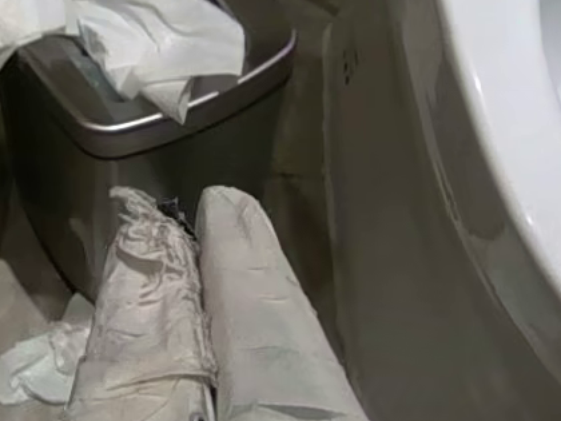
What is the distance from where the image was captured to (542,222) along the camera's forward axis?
0.406 meters

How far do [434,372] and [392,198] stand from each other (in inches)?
5.68

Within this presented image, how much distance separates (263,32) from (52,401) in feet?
1.253

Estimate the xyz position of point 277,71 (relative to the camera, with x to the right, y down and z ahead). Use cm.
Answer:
(-0.6, -9.3, 60.4)

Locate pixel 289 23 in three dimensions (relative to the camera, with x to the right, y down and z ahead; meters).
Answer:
(0.002, -0.128, 0.620)

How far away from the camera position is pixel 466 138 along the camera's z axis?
442 millimetres

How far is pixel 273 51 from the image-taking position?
607mm

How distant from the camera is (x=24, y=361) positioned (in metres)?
0.774

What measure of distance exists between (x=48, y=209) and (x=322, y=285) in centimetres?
31.1

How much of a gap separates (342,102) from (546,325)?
527 millimetres

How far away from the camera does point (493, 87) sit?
0.445 meters

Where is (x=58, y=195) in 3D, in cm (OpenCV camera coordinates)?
(-17.2, -1.2, 65.5)

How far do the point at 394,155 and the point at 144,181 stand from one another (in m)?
0.214

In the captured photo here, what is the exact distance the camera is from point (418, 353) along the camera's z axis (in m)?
0.687

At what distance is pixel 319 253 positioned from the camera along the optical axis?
90.8cm

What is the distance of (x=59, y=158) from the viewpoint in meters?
0.603

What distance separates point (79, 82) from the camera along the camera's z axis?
574 mm
